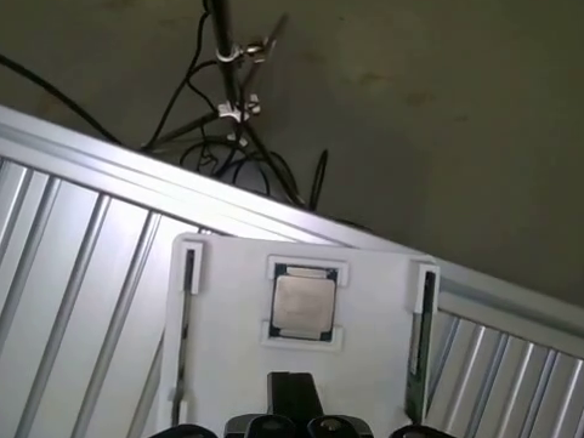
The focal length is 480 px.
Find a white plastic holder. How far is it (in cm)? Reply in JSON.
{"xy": [221, 350], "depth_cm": 34.9}
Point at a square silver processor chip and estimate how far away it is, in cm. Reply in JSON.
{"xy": [304, 299], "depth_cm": 33.9}
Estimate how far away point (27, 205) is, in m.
0.356
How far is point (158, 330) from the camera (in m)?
0.358
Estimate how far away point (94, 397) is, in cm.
35.5
